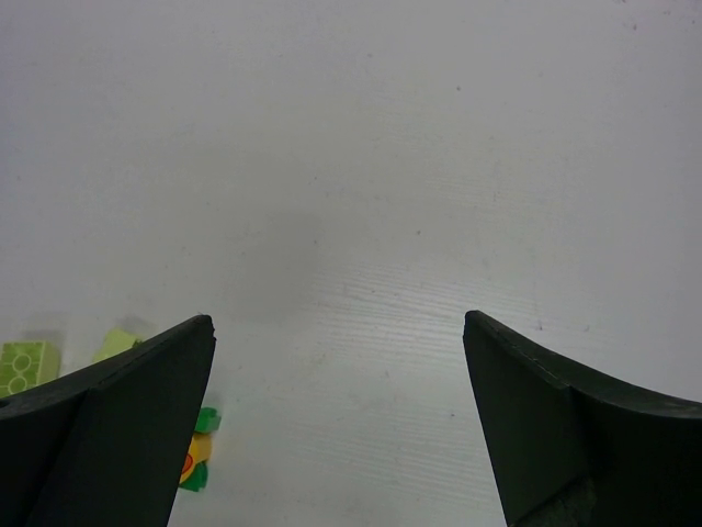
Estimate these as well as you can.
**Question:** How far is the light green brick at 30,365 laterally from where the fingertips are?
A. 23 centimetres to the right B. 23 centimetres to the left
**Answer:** B.

